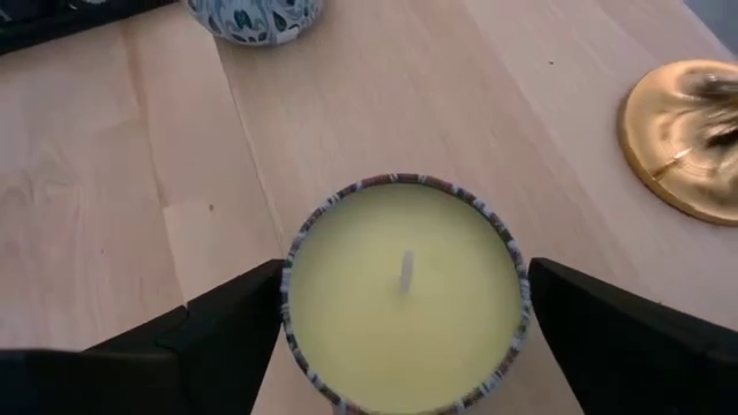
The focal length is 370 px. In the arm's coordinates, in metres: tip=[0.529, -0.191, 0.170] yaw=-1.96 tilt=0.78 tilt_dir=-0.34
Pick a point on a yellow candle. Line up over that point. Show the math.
Yellow candle: pixel (403, 293)
Going straight down, the gripper lands at: (406, 274)
Error right in the picture ≈ -0.002 m
Error up in the picture ≈ -0.009 m
Picture right, in the arm's axes = (cos(yaw), sin(yaw)) = (cos(-1.96), sin(-1.96)) = (-0.379, -0.925)
Picture up, in the arm's axes = (-sin(yaw), cos(yaw)) = (0.925, -0.379)
Move = error right * picture right + error up * picture up = -0.002 * (-0.379, -0.925) + (-0.009) * (0.925, -0.379) = (-0.008, 0.005) m
Goal = tip + move = (0.529, -0.191) + (-0.008, 0.005) = (0.521, -0.186) m
Distance to move = sqrt((-0.008)^2 + 0.005^2) = 0.009 m
Lined up already (within 0.02 m)? 0.009 < 0.02, so yes
